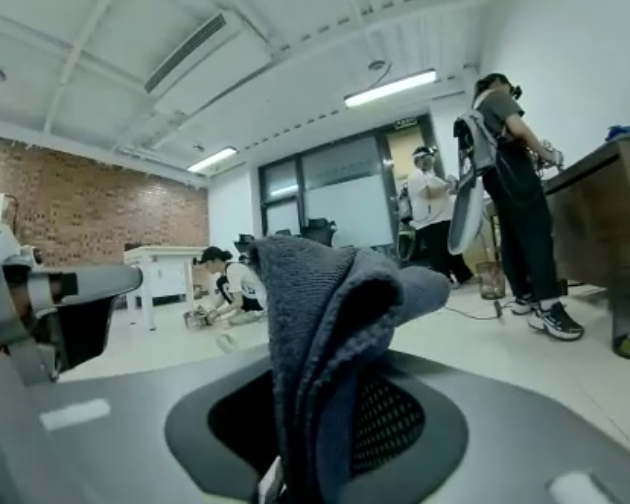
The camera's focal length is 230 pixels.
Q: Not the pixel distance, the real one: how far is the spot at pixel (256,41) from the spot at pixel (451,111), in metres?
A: approximately 2.788 metres
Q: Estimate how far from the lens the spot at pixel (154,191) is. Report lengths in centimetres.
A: approximately 379.1 centimetres
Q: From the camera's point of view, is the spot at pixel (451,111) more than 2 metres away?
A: yes
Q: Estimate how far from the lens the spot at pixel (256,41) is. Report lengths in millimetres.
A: approximately 1663 millimetres
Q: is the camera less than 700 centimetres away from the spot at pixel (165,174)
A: yes
